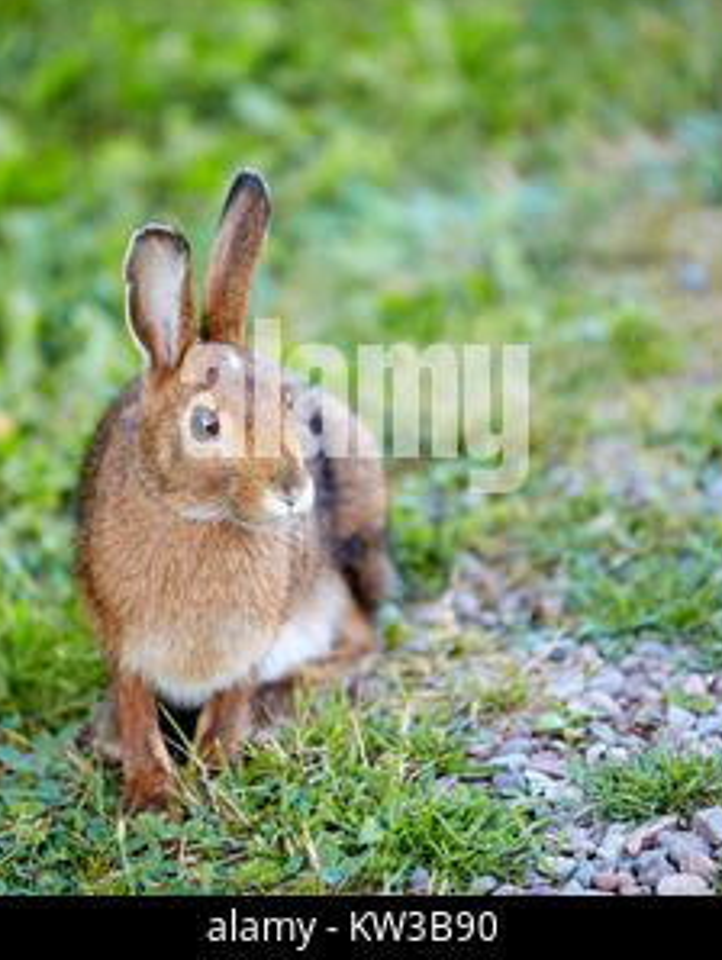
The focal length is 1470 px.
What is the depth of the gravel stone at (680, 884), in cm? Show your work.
Edges: (654, 890), (712, 889)
Real size ≈ 12.5 cm
Apparent size = √((712 − 654)² + (890 − 889)²) = 58 px
Depth = focal length × real size / apparent size = 1470 × 12.5 / 58 = 316.8 cm
